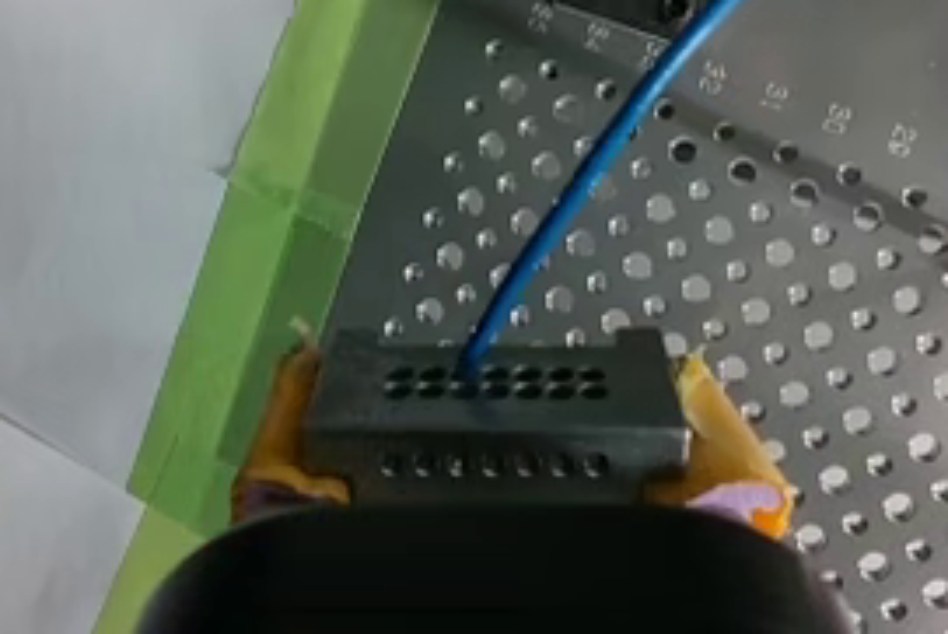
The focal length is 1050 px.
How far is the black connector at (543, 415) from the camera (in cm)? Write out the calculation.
Actual size ≈ 4.1 cm
Edges: (309, 415), (683, 415)
Size in the image = 683 - 309 = 374 px
Distance = focal length · actual size / size in the image = 1050 · 4.1 / 374 = 11.5 cm
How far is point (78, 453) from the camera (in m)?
0.390
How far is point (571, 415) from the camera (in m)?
0.114
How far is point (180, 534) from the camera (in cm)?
38.0
